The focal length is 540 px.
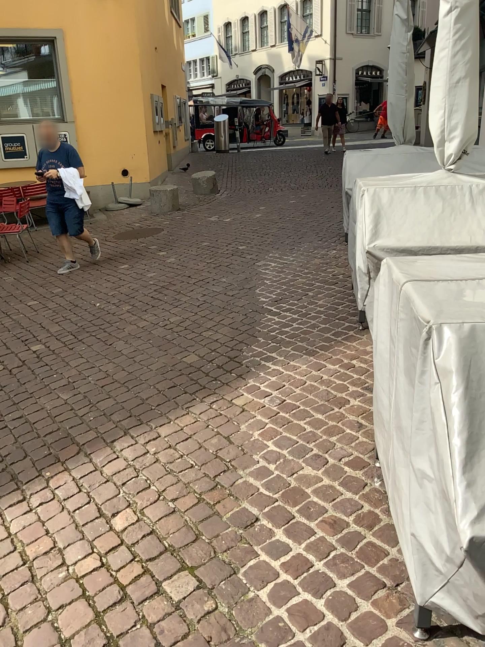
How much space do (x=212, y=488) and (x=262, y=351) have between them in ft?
4.49

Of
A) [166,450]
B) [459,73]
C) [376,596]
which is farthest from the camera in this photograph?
[459,73]

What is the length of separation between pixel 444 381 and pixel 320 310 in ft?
9.52

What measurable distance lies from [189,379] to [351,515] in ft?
4.93

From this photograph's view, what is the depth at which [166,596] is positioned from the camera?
1.75 m

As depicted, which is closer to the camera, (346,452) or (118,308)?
(346,452)

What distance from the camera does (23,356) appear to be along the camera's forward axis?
3.99m

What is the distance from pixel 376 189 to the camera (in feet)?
11.4

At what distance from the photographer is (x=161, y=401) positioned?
3047 mm

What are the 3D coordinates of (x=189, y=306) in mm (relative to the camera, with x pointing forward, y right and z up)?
(4570, -442, 90)

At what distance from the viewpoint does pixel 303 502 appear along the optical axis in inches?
82.8

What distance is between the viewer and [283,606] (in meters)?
1.66

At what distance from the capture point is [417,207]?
3.37 meters

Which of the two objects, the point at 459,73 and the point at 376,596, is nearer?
the point at 376,596

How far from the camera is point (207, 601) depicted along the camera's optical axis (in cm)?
172

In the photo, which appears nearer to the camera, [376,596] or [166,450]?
[376,596]

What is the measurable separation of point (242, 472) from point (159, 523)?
1.40ft

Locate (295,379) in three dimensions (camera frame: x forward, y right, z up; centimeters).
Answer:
(309, 31, -36)

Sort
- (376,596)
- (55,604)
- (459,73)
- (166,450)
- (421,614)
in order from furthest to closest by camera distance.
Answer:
1. (459,73)
2. (166,450)
3. (55,604)
4. (376,596)
5. (421,614)

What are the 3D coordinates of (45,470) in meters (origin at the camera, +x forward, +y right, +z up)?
(2.54, -0.92, -0.73)

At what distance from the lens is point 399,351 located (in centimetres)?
167

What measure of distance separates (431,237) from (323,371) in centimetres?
105

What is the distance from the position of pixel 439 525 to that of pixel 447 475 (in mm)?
157
